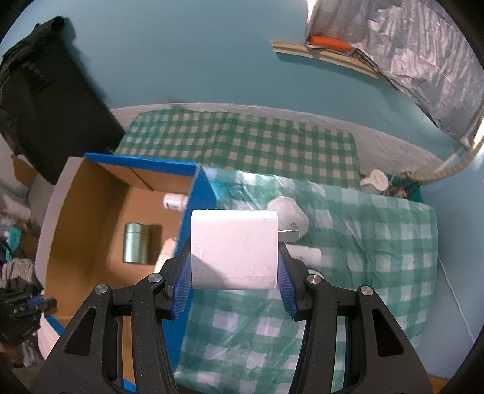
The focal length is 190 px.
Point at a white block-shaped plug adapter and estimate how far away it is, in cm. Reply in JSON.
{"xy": [234, 245], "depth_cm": 10.7}
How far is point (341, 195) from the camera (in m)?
0.28
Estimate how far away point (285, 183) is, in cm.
30.2
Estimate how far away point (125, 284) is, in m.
0.26
